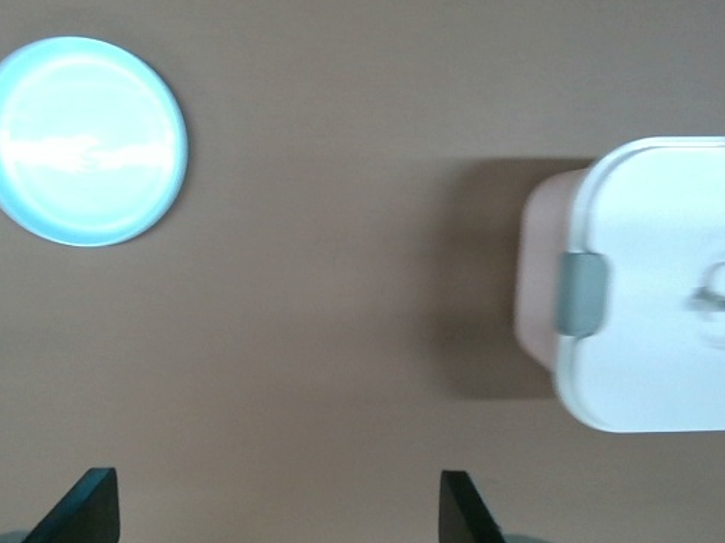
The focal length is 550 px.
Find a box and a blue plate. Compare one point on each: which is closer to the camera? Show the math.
Box: pixel (652, 282), depth ≈ 41.9 cm
Blue plate: pixel (79, 141), depth ≈ 50.3 cm
Comparison: 41.9 < 50.3
Closer: box
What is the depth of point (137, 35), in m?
0.496
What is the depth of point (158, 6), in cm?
49.3
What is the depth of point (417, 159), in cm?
53.9
